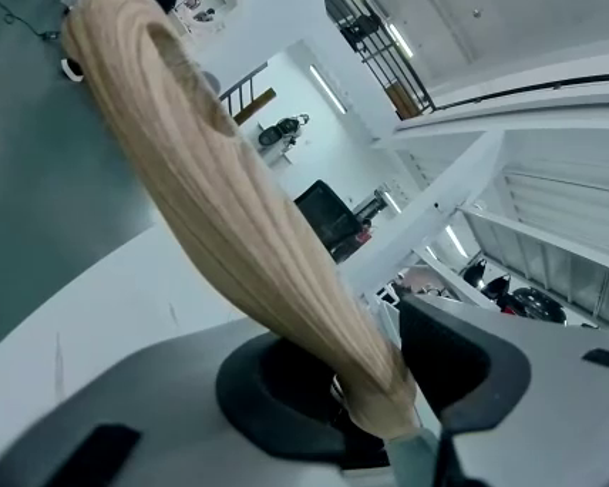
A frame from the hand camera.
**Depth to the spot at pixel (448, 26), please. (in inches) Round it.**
108 in

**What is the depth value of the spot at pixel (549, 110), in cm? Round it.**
72 cm

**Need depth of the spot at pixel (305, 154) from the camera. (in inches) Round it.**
170 in

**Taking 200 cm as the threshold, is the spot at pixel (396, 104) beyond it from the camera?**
Yes

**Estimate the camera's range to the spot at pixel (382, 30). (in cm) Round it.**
263 cm

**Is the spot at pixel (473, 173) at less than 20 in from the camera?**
No

